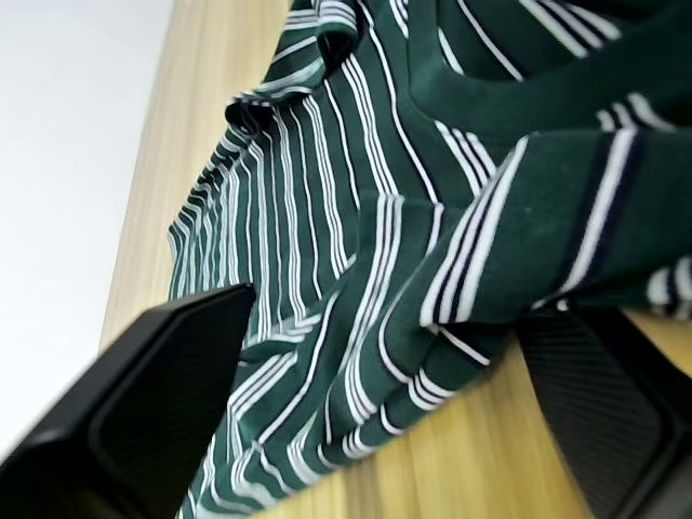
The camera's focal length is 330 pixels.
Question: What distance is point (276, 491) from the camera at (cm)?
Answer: 16

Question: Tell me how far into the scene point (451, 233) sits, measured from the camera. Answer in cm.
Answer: 8

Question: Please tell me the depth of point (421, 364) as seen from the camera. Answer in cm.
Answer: 10

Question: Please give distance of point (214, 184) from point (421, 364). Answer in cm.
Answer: 29

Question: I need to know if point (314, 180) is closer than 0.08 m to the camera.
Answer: No.

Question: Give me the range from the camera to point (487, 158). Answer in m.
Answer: 0.11

